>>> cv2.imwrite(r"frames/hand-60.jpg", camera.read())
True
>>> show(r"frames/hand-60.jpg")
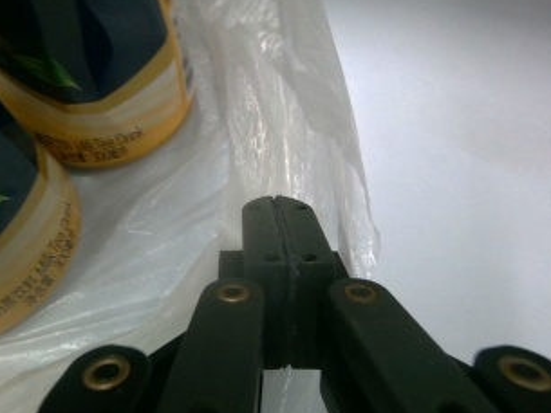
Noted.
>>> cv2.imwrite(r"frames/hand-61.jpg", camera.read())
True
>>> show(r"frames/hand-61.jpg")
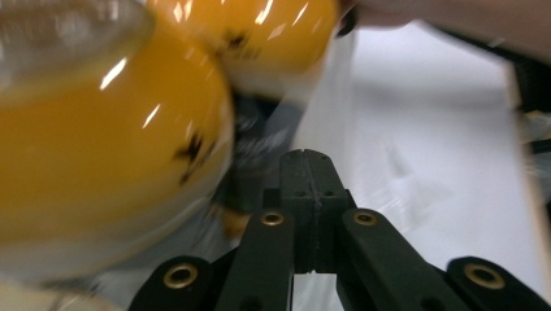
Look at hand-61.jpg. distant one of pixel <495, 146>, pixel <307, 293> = Pixel <495, 146>
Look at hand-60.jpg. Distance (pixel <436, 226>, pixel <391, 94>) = 5.5 cm
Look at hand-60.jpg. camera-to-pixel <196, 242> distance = 9.4 cm
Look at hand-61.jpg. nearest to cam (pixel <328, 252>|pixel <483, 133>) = Pixel <328, 252>
